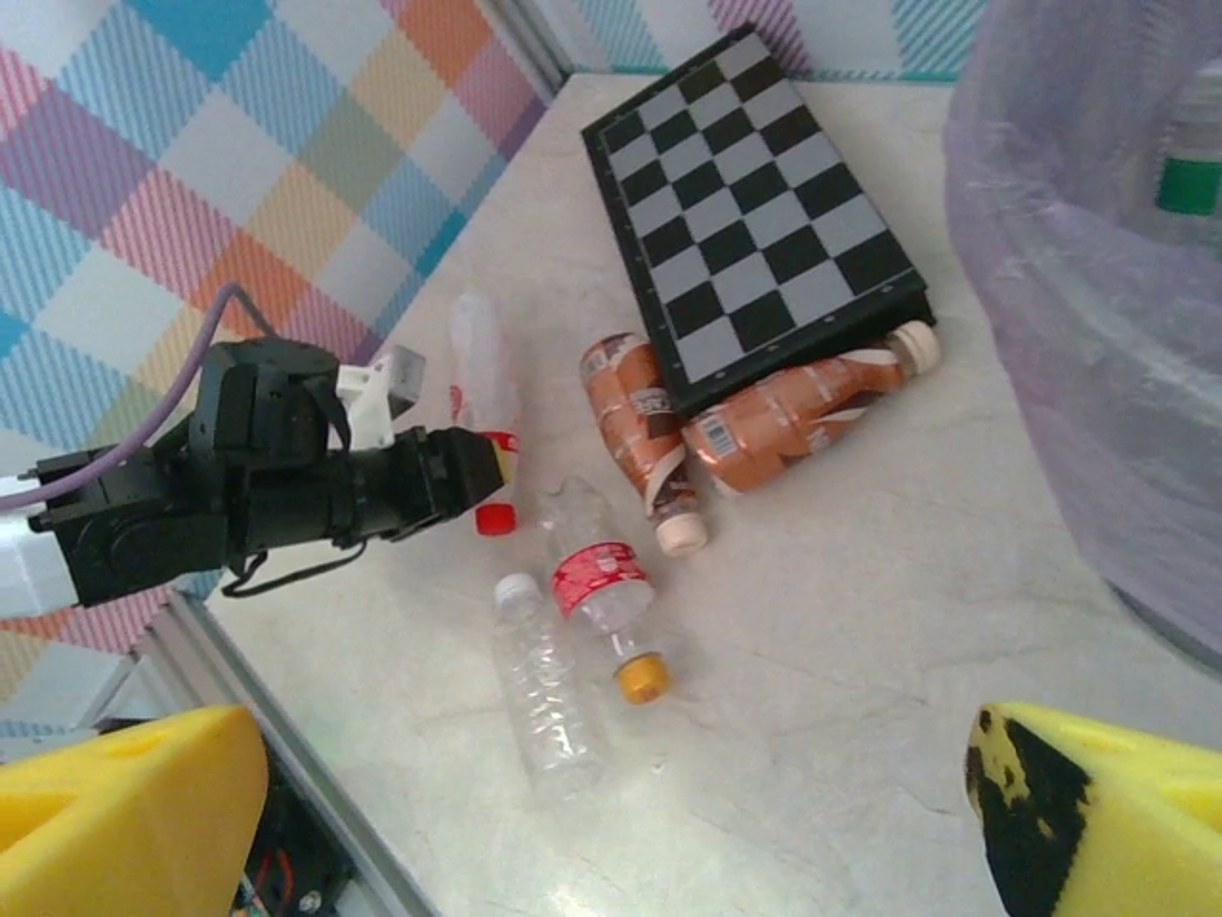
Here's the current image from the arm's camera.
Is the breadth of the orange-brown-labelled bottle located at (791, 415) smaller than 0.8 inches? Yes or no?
No.
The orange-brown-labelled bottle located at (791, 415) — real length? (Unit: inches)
Approximately 6.4 inches.
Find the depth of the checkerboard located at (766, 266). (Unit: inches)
Approximately 21.0 inches.
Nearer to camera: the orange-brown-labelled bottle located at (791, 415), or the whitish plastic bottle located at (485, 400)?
The orange-brown-labelled bottle.
